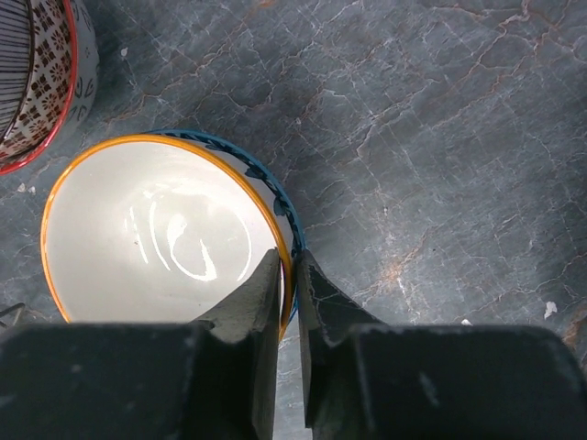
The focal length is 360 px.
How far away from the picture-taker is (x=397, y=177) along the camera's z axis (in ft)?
0.662

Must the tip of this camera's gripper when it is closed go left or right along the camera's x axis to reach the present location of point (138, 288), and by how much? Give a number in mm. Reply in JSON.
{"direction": "left", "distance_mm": 75}

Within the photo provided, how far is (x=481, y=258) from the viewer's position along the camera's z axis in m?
0.207

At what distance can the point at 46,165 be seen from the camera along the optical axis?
222 millimetres

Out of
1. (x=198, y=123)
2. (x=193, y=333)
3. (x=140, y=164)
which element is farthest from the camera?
(x=198, y=123)

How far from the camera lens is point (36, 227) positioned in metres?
0.232

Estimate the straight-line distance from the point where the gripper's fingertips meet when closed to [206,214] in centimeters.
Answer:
5.3

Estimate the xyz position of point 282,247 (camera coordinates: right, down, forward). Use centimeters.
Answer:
(-0.4, 1.0, 13.3)

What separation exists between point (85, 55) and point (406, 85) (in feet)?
0.513

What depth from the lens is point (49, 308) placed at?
0.244 metres

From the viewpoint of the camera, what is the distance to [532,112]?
0.614 feet

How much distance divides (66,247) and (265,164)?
108 mm

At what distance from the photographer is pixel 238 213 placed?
0.174 meters

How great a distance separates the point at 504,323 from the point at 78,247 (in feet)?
0.776

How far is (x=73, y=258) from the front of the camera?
0.160 meters

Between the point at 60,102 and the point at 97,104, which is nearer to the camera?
the point at 60,102

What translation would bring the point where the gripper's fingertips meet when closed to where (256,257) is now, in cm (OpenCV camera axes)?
(-1.6, 0.1, 2.8)

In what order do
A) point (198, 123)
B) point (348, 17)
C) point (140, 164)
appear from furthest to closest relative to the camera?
1. point (198, 123)
2. point (348, 17)
3. point (140, 164)

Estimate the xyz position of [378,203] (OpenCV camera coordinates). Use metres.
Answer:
(0.049, -0.010, 0.206)

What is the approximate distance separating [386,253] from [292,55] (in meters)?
0.124

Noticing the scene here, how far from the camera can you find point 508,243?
0.203 meters

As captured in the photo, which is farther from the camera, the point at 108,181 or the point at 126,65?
the point at 126,65

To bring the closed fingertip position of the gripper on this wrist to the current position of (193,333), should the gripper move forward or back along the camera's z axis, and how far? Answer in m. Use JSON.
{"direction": "back", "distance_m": 0.116}

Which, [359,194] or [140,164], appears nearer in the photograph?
[140,164]

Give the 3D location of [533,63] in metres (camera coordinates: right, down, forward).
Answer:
(0.123, -0.081, 0.182)

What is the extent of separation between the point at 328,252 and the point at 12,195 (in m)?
0.206

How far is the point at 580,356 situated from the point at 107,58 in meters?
0.329
